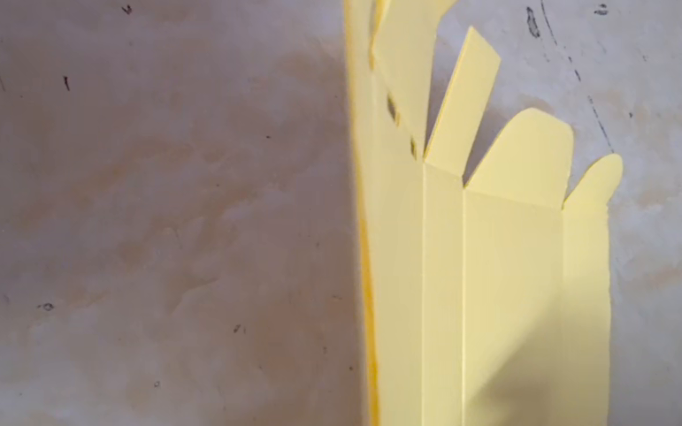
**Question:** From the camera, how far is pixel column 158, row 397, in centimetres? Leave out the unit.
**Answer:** 24.8

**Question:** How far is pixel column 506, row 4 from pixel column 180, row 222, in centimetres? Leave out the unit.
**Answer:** 26.6

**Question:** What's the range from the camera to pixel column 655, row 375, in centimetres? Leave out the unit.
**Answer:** 36.4

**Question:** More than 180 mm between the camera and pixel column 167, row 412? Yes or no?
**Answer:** Yes

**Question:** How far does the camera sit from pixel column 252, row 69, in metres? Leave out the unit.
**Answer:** 0.321

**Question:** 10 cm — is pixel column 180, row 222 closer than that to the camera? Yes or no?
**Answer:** No

